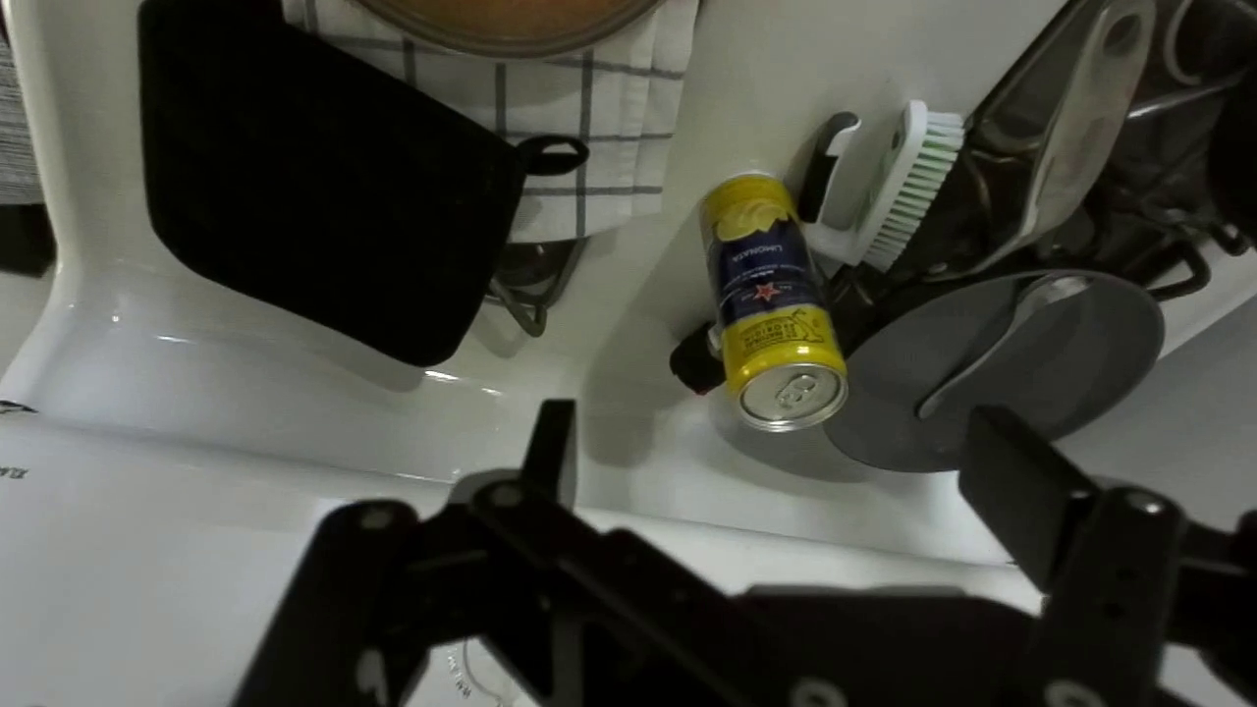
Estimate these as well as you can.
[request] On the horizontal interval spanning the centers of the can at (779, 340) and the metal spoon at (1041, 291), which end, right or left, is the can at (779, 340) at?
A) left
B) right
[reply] A
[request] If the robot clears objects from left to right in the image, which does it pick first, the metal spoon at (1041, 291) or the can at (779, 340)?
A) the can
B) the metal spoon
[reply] A
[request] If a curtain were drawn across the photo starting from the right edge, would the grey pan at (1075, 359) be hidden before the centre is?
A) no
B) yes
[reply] B
